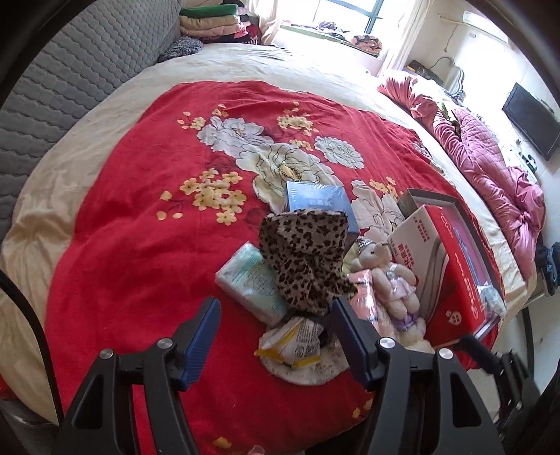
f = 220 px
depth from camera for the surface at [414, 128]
Estimated at 67.9 cm.
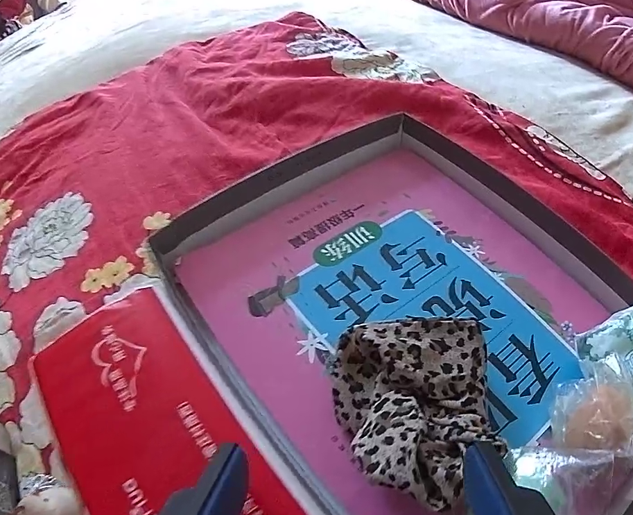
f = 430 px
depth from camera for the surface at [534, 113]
Estimated at 39.2 cm.
